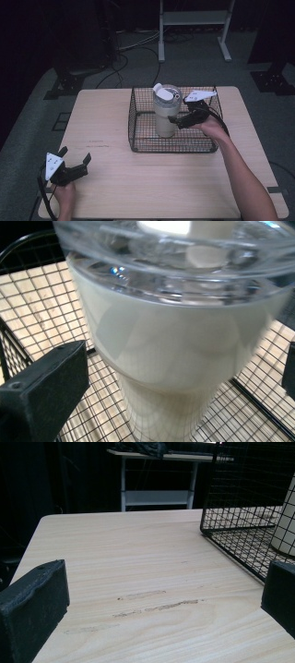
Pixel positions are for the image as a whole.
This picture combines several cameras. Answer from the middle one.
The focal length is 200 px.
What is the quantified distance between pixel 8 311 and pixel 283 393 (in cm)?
45.1

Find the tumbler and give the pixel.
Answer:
(172, 341)

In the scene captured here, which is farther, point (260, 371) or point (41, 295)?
point (41, 295)

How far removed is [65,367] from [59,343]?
265 millimetres

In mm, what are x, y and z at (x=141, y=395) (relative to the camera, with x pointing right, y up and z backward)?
(-3, -37, -115)

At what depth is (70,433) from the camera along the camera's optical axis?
22.0 centimetres

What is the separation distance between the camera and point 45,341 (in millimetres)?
319

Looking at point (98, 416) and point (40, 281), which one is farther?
point (40, 281)

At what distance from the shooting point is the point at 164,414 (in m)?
0.126

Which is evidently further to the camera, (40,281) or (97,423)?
(40,281)

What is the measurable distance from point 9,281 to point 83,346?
0.447 m

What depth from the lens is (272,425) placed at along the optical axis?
0.217 meters

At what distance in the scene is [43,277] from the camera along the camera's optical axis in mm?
450

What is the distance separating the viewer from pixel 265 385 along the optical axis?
253mm

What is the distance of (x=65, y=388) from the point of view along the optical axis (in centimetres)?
7.4

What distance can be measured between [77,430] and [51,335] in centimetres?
16.5

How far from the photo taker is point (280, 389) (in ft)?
0.810

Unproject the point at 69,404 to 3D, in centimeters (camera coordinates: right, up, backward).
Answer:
(-2.9, -2.7, -7.8)
